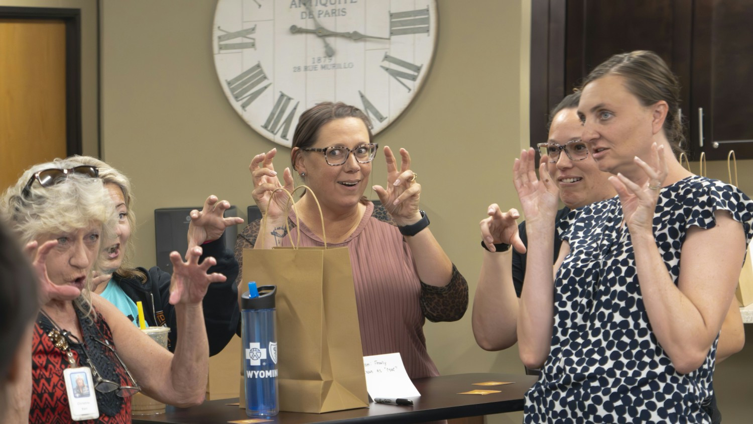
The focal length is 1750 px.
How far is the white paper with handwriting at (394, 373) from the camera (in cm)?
367.5
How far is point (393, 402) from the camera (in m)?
3.589
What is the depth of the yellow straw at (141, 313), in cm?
370.0
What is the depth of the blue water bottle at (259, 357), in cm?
350.0
